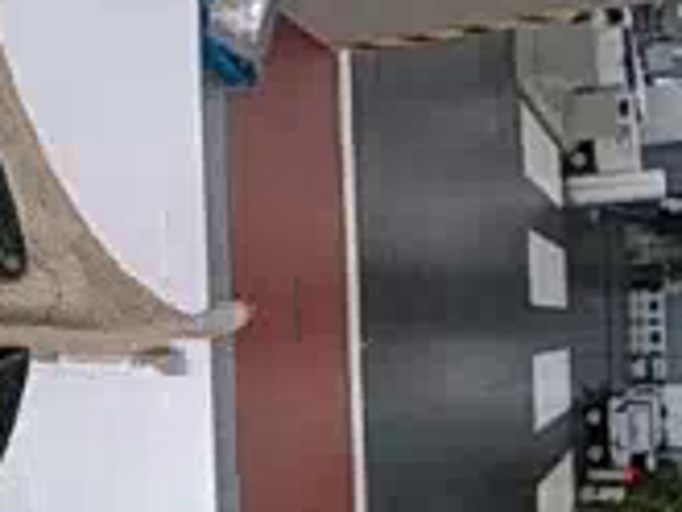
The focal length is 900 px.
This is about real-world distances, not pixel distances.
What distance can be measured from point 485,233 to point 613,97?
3637 mm

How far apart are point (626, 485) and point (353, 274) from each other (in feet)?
21.128

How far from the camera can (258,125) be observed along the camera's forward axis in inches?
105.02

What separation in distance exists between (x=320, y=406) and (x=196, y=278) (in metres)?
2.467

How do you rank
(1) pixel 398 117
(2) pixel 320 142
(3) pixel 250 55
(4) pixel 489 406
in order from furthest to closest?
(4) pixel 489 406 → (1) pixel 398 117 → (2) pixel 320 142 → (3) pixel 250 55

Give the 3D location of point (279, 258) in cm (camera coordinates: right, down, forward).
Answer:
(-19.0, 0.9, 274.2)

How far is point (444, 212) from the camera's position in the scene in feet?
14.769

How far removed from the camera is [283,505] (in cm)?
266.3

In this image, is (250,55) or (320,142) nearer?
(250,55)

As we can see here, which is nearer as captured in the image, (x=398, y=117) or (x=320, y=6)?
(x=320, y=6)

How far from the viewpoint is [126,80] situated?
0.491 m

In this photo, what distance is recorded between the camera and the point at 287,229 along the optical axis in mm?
2814

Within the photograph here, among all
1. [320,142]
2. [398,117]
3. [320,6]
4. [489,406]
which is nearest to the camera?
[320,6]

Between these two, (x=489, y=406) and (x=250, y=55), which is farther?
(x=489, y=406)

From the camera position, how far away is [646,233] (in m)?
12.789

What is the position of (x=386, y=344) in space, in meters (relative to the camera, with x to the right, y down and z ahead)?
(0.179, 0.356, 3.567)

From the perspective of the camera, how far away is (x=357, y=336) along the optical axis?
3.274 m

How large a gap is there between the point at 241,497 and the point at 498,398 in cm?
316.9

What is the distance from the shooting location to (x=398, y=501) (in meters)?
3.583

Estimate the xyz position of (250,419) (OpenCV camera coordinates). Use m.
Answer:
(-0.258, 0.463, 2.515)

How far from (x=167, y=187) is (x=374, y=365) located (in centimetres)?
294.3

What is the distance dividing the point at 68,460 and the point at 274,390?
2268 millimetres

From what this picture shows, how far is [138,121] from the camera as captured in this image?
499 mm
